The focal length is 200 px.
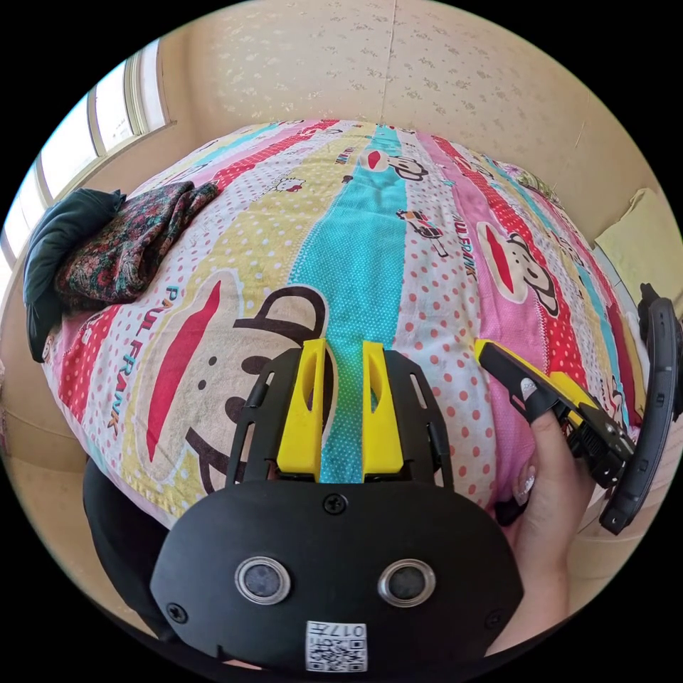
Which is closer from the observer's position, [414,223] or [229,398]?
[229,398]

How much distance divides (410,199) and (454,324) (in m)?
0.248

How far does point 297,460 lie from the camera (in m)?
0.063

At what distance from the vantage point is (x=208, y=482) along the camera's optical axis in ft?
0.343

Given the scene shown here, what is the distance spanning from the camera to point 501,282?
22.0 centimetres

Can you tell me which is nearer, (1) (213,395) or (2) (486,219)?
(1) (213,395)

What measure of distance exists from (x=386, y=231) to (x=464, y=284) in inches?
4.58

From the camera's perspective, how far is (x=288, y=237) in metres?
0.195

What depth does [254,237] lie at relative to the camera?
0.195 metres

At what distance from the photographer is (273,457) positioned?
63mm

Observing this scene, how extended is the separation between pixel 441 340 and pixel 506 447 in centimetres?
11.9

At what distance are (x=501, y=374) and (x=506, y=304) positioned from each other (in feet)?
0.415

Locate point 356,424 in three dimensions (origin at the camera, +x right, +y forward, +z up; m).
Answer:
(0.008, 0.134, -0.052)

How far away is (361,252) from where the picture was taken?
19.8 centimetres

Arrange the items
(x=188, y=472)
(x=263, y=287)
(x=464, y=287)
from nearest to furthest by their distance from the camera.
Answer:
(x=188, y=472) → (x=263, y=287) → (x=464, y=287)

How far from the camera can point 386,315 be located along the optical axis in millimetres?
173

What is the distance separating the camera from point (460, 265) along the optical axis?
0.224 m

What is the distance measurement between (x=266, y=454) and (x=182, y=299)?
192mm

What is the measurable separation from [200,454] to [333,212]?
0.298 metres

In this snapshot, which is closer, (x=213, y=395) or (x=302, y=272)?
(x=213, y=395)

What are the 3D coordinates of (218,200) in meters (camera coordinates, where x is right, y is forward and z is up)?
(-0.211, 0.240, 0.247)

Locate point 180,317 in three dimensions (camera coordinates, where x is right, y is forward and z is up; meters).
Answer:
(-0.155, 0.151, 0.030)

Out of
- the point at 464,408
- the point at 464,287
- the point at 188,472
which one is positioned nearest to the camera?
the point at 188,472
